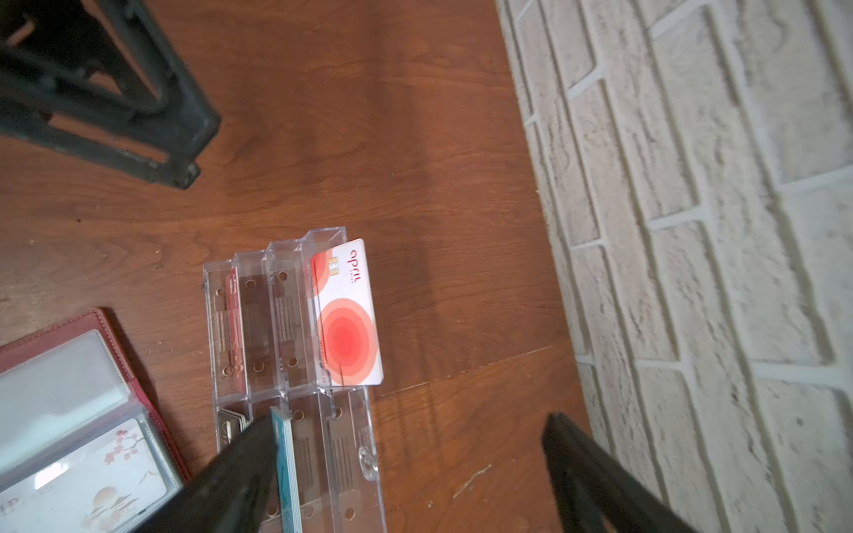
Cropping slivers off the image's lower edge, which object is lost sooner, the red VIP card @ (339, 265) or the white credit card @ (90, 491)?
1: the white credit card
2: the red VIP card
1
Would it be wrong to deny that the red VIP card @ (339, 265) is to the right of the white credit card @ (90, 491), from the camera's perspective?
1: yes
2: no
1
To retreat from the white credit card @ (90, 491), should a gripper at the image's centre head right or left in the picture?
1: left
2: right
2
